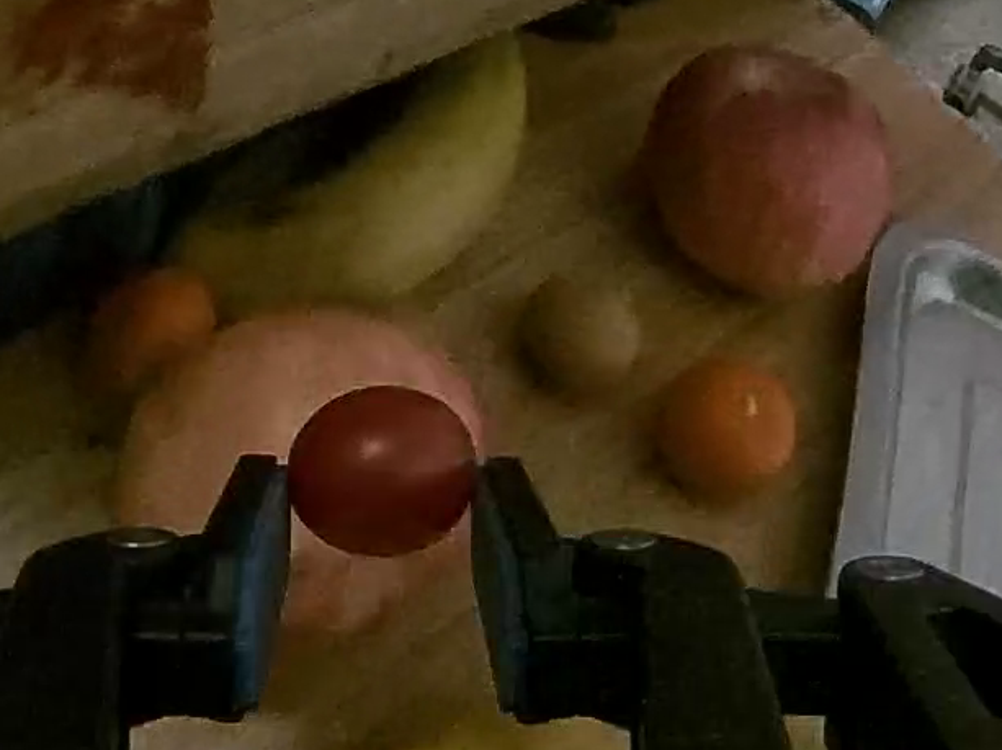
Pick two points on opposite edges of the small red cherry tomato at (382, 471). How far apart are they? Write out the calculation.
True size ≈ 2.2 cm
Edges: (382, 386), (382, 556)
Size in the image = 556 - 386 = 170 px
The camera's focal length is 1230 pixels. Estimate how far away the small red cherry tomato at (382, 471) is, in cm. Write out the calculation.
Depth = focal length * true size / size in the image = 1230 * 2.2 / 170 = 15.9 cm
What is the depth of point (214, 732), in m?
0.215
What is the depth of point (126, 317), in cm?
24.3
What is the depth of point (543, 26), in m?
0.360
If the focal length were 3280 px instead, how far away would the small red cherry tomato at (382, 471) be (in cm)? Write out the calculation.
Depth = focal length * true size / size in the image = 3280 * 2.2 / 170 = 42.4 cm
